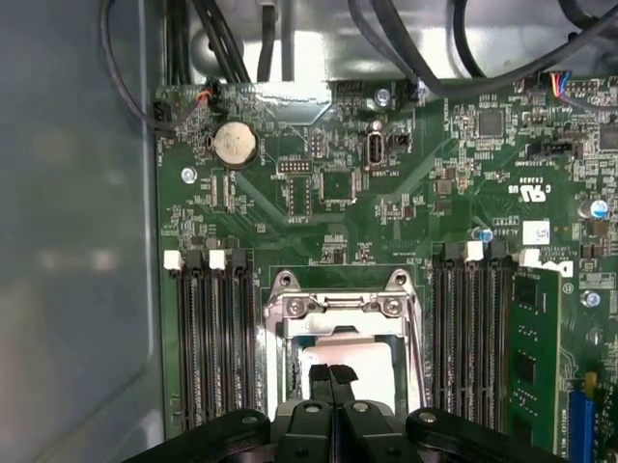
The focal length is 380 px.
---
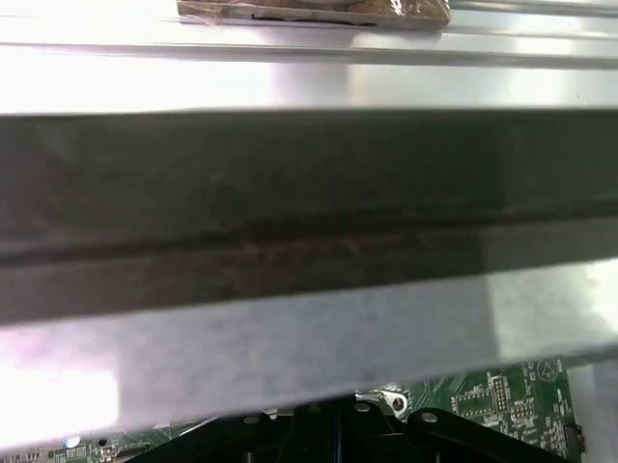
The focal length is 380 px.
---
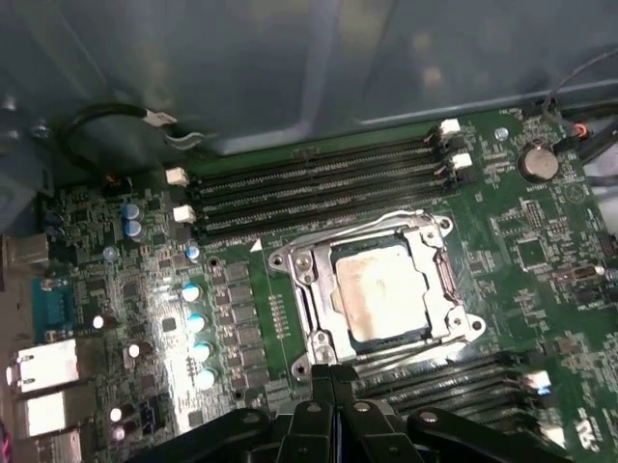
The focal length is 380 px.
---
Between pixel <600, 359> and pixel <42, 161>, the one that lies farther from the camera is pixel <600, 359>.
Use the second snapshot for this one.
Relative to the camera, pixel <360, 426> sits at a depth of 9.2 centimetres.
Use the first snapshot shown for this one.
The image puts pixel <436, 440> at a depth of 10.1 centimetres.
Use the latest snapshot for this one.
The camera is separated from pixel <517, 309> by 20.4 centimetres.
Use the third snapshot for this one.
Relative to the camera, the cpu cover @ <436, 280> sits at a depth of 19.8 centimetres.
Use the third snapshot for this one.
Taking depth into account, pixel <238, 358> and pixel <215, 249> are 5.6 centimetres apart.
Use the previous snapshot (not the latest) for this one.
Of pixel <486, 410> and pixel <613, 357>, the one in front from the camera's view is pixel <486, 410>.
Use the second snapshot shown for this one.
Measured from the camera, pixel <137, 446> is 15.1 centimetres away.
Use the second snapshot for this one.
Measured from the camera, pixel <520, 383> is 19.1 centimetres away.
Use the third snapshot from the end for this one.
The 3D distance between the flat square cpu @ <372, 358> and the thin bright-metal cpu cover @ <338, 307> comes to 2.8 centimetres.
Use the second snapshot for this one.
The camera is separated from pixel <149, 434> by 15.5 centimetres.
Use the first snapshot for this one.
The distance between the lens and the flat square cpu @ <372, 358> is 17.8 centimetres.
